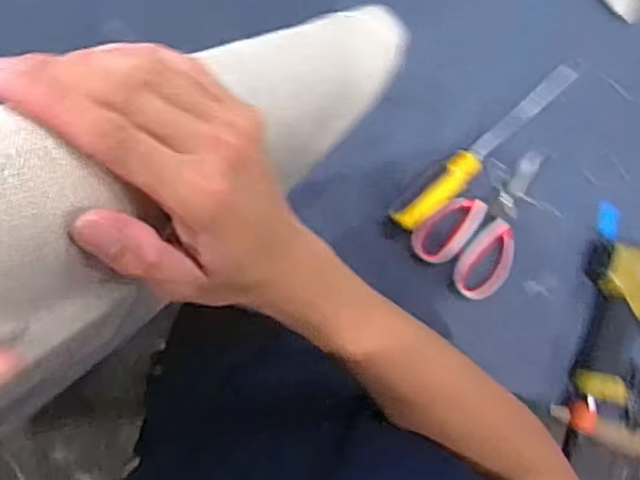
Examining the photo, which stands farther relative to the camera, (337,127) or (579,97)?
(579,97)

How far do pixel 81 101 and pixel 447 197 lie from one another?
54.1 centimetres

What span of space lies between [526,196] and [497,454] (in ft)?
1.398

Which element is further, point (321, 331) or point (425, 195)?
point (425, 195)

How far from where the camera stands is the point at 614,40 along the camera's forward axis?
0.764 meters

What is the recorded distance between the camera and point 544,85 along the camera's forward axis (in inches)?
31.00

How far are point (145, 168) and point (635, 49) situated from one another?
687 mm

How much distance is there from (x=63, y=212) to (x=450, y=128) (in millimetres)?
634

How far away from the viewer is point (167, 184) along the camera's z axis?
0.266m

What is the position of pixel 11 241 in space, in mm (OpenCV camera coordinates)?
(-107, 0, 236)

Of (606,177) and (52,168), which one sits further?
(606,177)

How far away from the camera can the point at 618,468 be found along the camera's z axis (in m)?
1.506

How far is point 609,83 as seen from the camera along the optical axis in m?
0.762

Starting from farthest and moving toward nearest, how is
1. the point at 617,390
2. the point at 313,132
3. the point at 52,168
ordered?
the point at 617,390 → the point at 313,132 → the point at 52,168

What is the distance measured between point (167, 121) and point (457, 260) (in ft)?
1.729

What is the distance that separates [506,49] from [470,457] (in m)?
0.579

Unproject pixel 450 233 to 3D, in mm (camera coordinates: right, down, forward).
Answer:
(151, -7, 746)

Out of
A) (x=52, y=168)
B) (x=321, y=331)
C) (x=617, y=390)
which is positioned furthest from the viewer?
(x=617, y=390)

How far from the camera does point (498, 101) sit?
80.6 centimetres

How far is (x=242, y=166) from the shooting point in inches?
11.49

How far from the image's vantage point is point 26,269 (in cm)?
25.0

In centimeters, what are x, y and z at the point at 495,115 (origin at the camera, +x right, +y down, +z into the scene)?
(21.7, -15.3, 80.2)

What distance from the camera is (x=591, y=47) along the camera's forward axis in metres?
0.770
